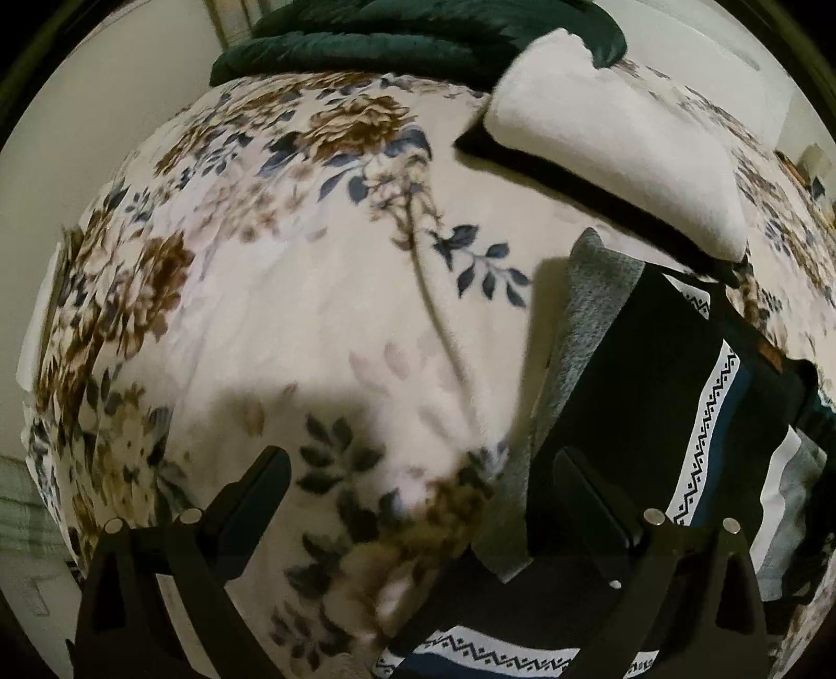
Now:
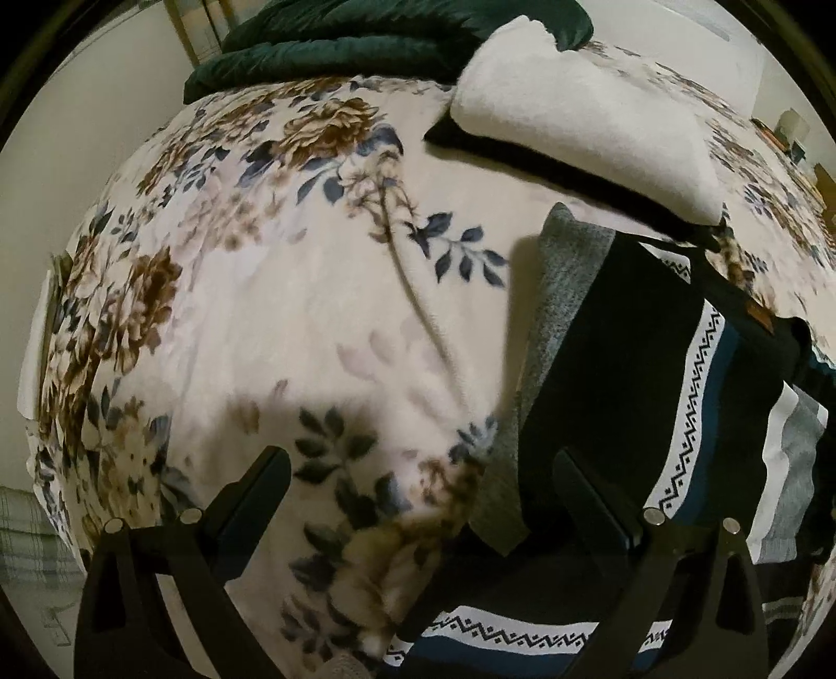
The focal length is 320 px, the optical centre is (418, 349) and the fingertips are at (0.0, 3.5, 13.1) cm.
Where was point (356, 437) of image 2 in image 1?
[363, 450]
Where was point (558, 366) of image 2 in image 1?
[576, 397]
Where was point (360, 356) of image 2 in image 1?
[373, 367]
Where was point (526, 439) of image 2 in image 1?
[537, 469]
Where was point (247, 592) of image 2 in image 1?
[245, 593]
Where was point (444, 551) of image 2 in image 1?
[443, 569]
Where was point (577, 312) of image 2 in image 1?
[600, 344]
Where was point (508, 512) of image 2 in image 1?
[512, 538]
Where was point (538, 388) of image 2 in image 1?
[554, 419]
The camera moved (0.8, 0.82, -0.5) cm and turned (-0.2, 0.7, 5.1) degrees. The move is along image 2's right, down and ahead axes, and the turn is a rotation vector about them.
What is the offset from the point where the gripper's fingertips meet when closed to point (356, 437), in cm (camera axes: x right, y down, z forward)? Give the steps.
Match in image 1: (363, 450)
Lens distortion: small
Without the rotation = (363, 450) rotated by (0.2, -0.7, -5.1) degrees = (368, 454)
Disparity in y = 454 - 437 = 17 px
Pixels from centre = 454 - 349 = 105 px
Depth = (focal length × move down - pixels from centre × move ahead) / disparity = (320 × 0.82 - 105 × (-0.5)) / 17 = (262.4 - (-52.5)) / 17 = 314.9 / 17 = 18.5 cm
Right of the camera ≈ -3.7 cm
Down from the camera ≈ 5.3 cm
From the fingertips = (right, down, depth) - fingertips = (-3.7, 5.3, 18.5) - (0.0, 3.5, 13.1) = (-3.7, 1.8, 5.4) cm
Would the fingertips close on that exact spot? no
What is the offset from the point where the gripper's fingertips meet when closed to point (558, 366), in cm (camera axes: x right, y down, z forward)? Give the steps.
Match in image 1: (576, 397)
Lens distortion: too large to triangulate
Estimated depth ≈ 15.8 cm
Right of the camera ≈ 7.5 cm
Down from the camera ≈ 0.9 cm
From the fingertips = (right, down, depth) - fingertips = (7.5, 0.9, 15.8) - (0.0, 3.5, 13.1) = (7.5, -2.6, 2.7) cm
Would the fingertips close on that exact spot? no
